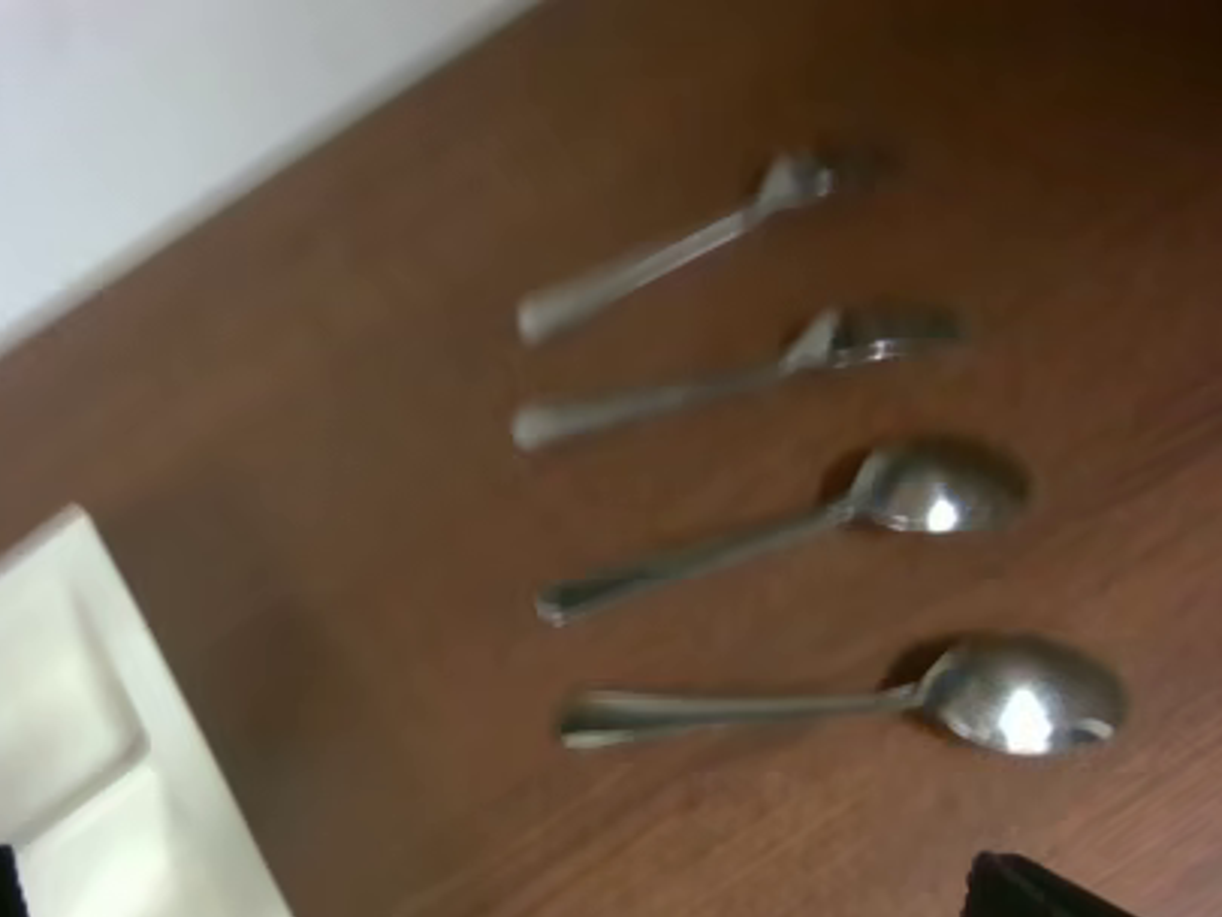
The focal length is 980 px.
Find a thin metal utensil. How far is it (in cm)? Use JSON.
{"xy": [873, 333], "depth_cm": 39.2}
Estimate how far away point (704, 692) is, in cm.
35.0
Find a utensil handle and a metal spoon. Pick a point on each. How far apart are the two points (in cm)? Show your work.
Utensil handle: pixel (614, 719), depth ~ 35.4 cm
Metal spoon: pixel (942, 484), depth ~ 35.7 cm
Gap across the image ~ 14.8 cm
Depth gap = 35.7 - 35.4 = 0.3 cm
Total distance = sqrt(gap across the image**2 + depth gap**2) = sqrt(14.8**2 + 0.3**2) = 14.8 cm
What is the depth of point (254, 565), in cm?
42.0
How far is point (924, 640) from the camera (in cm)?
33.8
